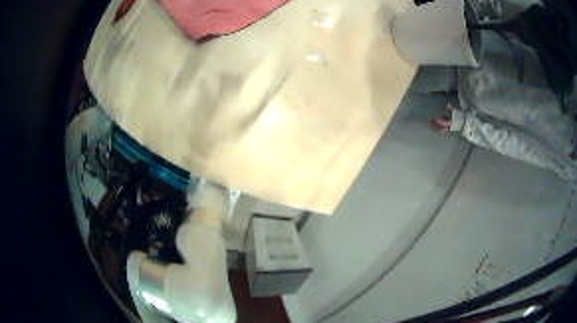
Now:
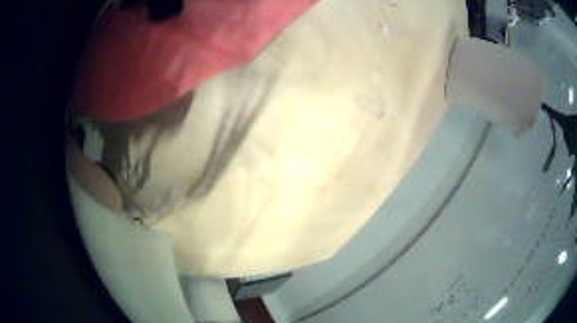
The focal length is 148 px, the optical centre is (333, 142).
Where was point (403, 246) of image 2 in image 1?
[419, 229]
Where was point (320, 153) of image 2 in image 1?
[290, 81]
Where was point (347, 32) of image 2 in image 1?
[293, 29]
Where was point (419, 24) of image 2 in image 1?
[341, 15]
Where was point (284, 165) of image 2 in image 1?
[272, 85]
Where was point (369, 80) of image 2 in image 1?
[311, 46]
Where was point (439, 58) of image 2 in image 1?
[374, 30]
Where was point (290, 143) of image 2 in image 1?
[275, 74]
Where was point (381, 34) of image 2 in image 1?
[312, 26]
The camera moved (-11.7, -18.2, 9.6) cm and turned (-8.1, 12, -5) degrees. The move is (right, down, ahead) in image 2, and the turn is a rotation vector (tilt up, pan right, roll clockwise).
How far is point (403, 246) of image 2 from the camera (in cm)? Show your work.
Match in image 1: (419, 229)
Lens distortion: too large to triangulate
Depth ≈ 62.6 cm
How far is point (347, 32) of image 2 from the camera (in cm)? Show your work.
Match in image 1: (293, 29)
Lens distortion: too large to triangulate
Depth ≈ 10.0 cm
